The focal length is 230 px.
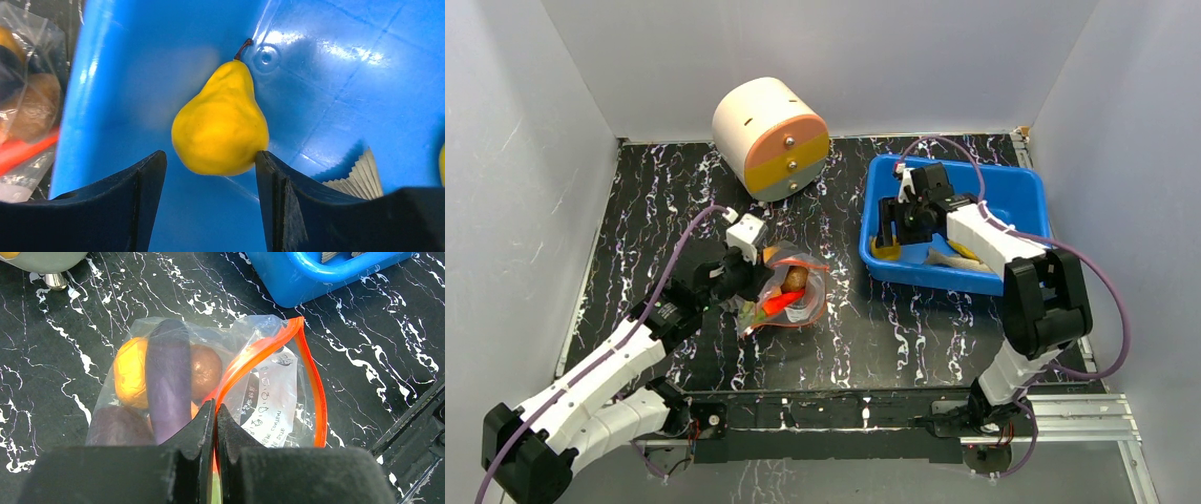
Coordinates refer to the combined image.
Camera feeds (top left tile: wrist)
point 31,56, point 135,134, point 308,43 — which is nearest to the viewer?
point 135,134

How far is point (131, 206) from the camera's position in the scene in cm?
9.1

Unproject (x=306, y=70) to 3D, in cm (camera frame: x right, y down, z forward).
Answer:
(6.6, -4.5, 17.8)

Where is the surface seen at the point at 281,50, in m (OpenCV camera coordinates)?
(0.046, -0.061, 0.179)

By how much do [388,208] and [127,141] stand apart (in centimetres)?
12.0

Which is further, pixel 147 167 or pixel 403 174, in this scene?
pixel 403 174

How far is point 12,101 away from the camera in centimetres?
20.3

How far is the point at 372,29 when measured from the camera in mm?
158

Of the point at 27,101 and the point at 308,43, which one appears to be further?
the point at 27,101

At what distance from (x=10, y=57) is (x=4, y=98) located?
1.48 inches

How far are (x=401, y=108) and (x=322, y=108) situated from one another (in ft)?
0.18

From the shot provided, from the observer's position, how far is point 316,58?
17.4cm

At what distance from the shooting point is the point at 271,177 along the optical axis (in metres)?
0.10

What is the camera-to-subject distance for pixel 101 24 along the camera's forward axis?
0.08 metres

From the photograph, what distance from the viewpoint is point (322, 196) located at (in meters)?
0.07

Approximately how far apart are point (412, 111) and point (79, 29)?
30.7cm

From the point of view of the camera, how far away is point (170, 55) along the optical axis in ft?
0.38
